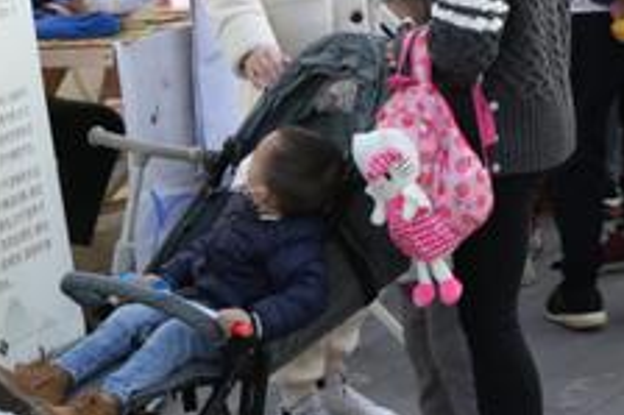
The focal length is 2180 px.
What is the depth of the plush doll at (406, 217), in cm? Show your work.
Edges: (371, 130), (449, 306)
Actual size ≈ 38.2 cm
Size in the image = √((449 − 371)² + (306 − 130)²) = 193 px
Depth = focal length × actual size ÷ size in the image = 2180 × 38.2 ÷ 193 = 431.5 cm
